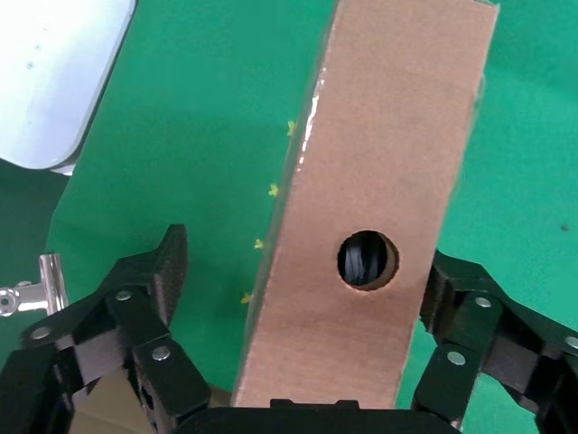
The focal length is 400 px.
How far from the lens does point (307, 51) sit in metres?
0.357

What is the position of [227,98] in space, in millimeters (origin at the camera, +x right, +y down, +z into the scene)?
(-57, -109, 361)

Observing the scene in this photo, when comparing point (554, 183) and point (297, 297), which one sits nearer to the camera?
point (297, 297)

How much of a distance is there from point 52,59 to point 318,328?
79.6cm

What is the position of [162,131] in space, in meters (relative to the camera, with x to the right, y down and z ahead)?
(-0.119, -0.080, 0.364)

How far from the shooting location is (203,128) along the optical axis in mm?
363

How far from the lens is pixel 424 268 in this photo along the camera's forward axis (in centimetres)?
12.7

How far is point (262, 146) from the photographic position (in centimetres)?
36.1

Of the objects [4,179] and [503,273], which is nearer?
[503,273]

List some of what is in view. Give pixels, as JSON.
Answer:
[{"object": "cardboard box", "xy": [374, 163]}]

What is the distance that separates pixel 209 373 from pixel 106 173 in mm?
214

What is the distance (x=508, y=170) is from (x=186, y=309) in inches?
12.39

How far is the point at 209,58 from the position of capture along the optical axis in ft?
1.186

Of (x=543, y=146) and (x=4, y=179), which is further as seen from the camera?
(x=4, y=179)

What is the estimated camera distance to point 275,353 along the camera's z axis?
0.123 m

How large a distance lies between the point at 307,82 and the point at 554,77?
0.212 metres

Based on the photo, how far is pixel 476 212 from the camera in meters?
0.350

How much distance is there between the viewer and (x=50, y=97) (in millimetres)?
703
